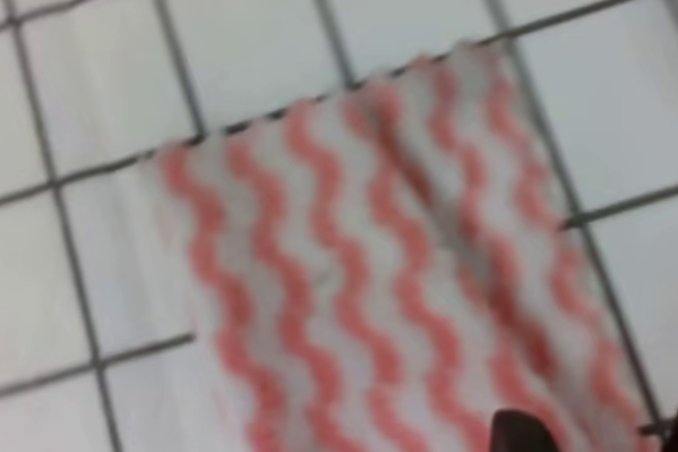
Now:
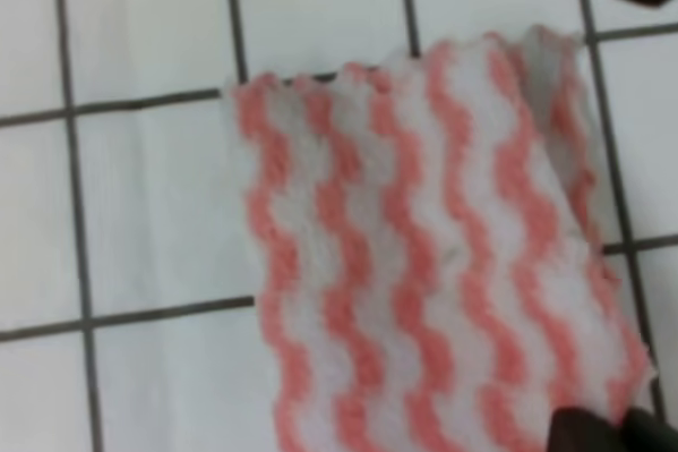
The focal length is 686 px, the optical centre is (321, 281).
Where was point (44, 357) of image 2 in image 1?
[65, 400]
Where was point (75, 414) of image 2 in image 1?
[99, 446]
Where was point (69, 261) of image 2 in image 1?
[74, 312]
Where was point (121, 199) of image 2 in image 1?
[111, 250]
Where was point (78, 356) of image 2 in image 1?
[94, 393]
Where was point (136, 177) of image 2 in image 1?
[121, 228]
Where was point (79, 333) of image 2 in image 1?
[93, 373]
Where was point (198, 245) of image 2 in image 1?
[184, 278]
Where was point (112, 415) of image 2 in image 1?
[131, 441]
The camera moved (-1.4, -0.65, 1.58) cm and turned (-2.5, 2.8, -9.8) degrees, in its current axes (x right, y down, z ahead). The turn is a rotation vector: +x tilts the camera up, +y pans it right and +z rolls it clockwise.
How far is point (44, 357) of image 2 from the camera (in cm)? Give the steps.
Match in image 1: (65, 400)
Lens distortion: small
Corrected for the turn = (65, 400) rotated by (2.5, -2.8, 9.8) degrees = (13, 323)
Disparity in y = 323 - 357 = -34 px
Pixels from centre = 323 - 281 = 42 px
Depth = (focal length * move down - pixels from centre * move ahead) / disparity = (686 * (-0.65) - 42 * 1.58) / (-34) = (-445.9 - 66.36) / (-34) = -512.26 / (-34) = 15.1 cm
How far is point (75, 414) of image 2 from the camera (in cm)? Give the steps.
Match in image 1: (99, 446)
Lens distortion: small
Corrected for the turn = (99, 446) rotated by (2.5, -2.8, 9.8) degrees = (41, 374)
Disparity in y = 374 - 414 = -40 px
Pixels from centre = 374 - 281 = 93 px
Depth = (focal length * move down - pixels from centre * move ahead) / disparity = (686 * (-0.65) - 93 * 1.58) / (-40) = (-445.9 - 146.94) / (-40) = -592.84 / (-40) = 14.8 cm
